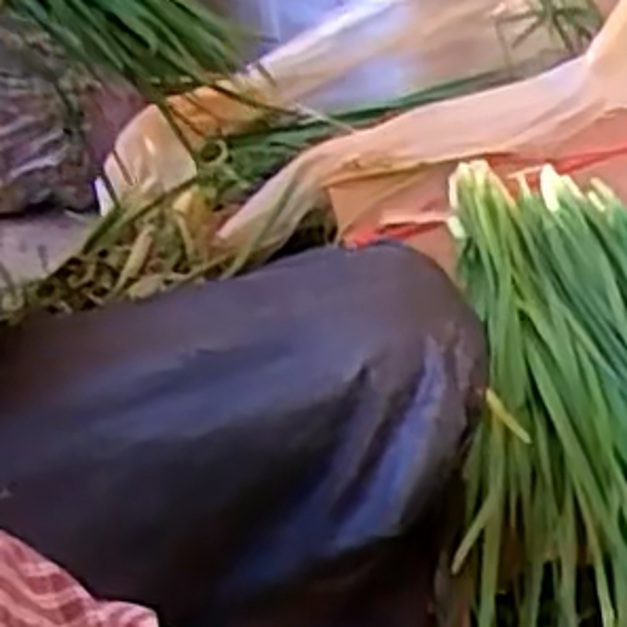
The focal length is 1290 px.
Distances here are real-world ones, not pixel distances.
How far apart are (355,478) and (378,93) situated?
851 mm

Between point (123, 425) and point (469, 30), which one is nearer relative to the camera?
point (123, 425)

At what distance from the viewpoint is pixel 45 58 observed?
1421 mm

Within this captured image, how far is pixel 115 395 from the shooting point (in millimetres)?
623

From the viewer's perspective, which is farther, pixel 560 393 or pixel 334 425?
pixel 560 393

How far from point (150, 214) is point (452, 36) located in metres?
0.43

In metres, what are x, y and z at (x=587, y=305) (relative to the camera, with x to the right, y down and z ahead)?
(0.184, -0.006, 0.864)

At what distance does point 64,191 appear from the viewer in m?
1.51

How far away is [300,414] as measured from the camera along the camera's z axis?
0.62m

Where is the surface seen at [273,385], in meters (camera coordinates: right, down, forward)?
(-0.020, 0.035, 0.624)

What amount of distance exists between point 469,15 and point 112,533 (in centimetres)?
88.7

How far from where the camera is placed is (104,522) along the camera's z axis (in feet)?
2.10

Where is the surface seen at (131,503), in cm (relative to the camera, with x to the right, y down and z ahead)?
(-9.0, 9.4, 63.6)

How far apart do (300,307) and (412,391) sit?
2.71 inches

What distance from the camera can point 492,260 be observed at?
0.91 m

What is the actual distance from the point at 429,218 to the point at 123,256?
1.035 ft

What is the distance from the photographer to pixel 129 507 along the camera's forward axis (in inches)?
25.08

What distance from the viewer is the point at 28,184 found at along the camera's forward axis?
1.51 meters

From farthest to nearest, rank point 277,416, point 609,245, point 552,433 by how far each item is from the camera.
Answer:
point 609,245 > point 552,433 > point 277,416

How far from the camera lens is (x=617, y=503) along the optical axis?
29.97 inches

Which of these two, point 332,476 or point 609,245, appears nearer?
point 332,476

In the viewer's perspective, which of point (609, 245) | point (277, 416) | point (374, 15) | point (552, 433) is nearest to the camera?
point (277, 416)

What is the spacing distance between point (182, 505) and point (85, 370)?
82 mm
